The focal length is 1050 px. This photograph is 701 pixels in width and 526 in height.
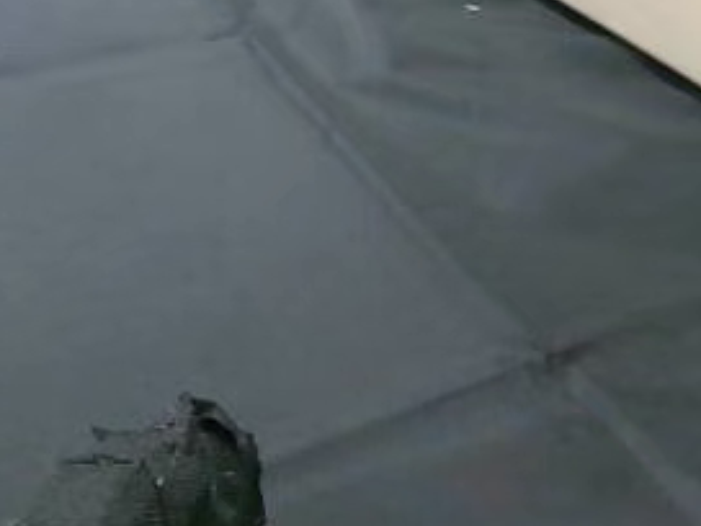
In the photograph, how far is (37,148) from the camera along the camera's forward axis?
31.6cm

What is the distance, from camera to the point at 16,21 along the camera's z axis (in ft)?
1.25

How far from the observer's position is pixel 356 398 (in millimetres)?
221

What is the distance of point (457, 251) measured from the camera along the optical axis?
0.863ft

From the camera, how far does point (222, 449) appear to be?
0.10 metres

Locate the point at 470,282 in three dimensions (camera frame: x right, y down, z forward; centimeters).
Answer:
(2.9, 0.5, 25.3)

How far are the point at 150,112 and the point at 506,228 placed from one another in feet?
0.40

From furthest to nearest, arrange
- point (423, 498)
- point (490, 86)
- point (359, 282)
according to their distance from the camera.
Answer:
point (490, 86) > point (359, 282) > point (423, 498)

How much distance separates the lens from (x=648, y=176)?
283mm

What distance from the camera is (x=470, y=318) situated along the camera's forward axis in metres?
0.24

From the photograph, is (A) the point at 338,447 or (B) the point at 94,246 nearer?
(A) the point at 338,447

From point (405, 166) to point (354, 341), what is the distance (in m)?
0.08

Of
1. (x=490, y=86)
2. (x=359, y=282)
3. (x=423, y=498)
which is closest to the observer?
(x=423, y=498)

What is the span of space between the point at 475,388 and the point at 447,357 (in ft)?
0.04

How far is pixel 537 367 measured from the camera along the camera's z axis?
225 mm

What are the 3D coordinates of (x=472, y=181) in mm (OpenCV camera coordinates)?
(34, -22, 289)

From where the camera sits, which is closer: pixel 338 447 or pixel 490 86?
pixel 338 447

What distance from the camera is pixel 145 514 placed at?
8.1 cm

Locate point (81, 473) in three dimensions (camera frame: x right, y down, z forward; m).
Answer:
(-0.021, 0.017, 0.086)

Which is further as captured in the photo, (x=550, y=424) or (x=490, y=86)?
(x=490, y=86)

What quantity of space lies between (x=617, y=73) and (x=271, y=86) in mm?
110

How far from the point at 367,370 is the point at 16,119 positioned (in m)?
0.16

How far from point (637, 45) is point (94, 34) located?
18.3 cm
